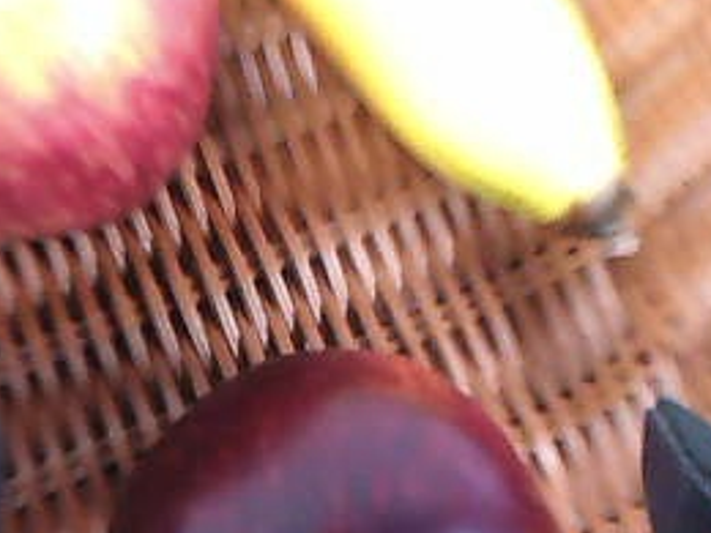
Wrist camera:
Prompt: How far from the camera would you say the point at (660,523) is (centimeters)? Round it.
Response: Roughly 12 centimeters.

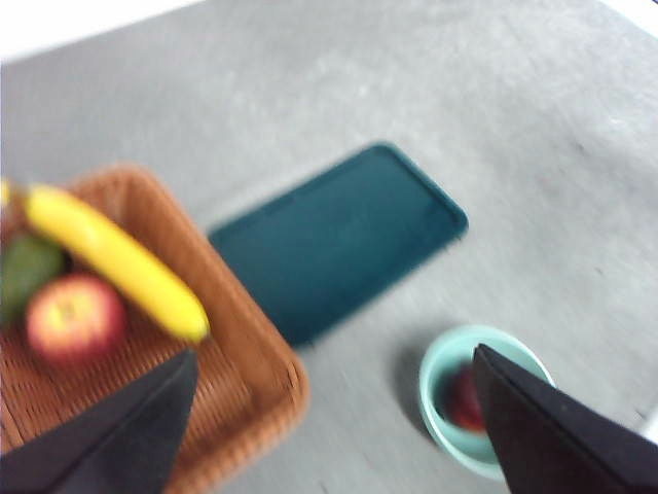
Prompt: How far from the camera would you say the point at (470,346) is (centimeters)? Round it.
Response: Roughly 45 centimeters.

